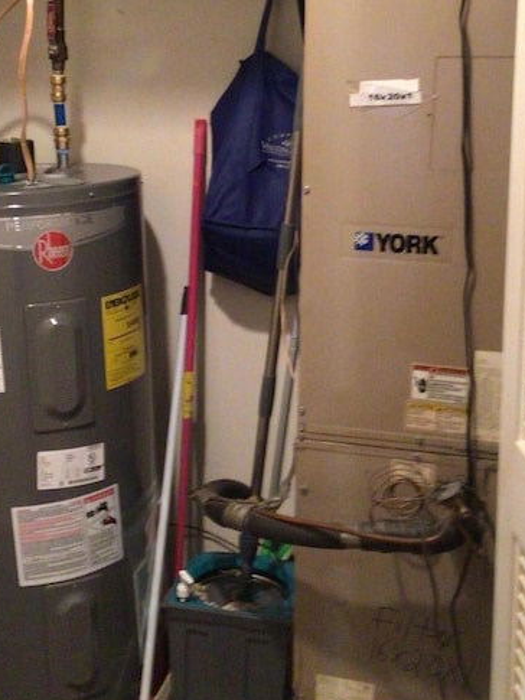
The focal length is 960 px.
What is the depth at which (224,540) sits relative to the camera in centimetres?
242

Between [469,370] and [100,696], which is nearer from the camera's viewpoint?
[469,370]

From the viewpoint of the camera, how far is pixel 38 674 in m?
1.98

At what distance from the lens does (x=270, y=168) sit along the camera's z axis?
6.78 ft

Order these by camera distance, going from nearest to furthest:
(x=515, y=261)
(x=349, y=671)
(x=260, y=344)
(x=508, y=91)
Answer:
(x=515, y=261) → (x=508, y=91) → (x=349, y=671) → (x=260, y=344)

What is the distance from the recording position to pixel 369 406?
5.65ft

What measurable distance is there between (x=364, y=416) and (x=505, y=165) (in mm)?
492

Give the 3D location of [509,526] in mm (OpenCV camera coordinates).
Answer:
(314, 222, 1278)

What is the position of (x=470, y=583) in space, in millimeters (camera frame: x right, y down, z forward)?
(361, 405, 1751)

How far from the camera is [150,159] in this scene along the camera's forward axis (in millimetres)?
2249

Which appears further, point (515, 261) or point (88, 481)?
point (88, 481)

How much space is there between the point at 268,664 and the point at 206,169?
107 cm

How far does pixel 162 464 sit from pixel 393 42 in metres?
1.24

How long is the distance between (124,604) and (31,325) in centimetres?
65

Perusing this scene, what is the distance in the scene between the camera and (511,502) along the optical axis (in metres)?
1.27

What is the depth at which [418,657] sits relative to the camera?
1.81 metres

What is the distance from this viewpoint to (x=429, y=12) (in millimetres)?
1536

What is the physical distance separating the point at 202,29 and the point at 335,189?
72 centimetres

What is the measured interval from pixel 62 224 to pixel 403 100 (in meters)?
0.66

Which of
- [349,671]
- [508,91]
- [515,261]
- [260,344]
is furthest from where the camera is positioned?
[260,344]

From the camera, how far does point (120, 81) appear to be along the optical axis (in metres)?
2.21

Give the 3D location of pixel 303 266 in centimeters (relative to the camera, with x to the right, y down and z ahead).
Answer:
(7, -15, 169)

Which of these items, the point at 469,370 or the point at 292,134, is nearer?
the point at 469,370
